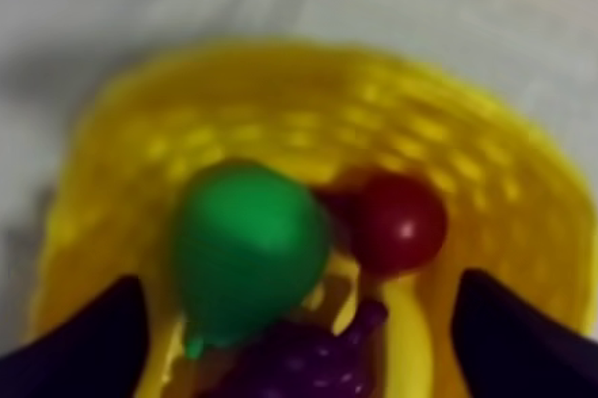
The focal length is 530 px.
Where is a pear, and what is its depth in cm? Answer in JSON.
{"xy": [246, 244], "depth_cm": 20.6}
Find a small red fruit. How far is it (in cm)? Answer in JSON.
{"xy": [397, 224], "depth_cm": 22.9}
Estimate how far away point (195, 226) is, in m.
0.210
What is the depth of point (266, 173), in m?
0.221
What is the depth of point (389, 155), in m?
0.234
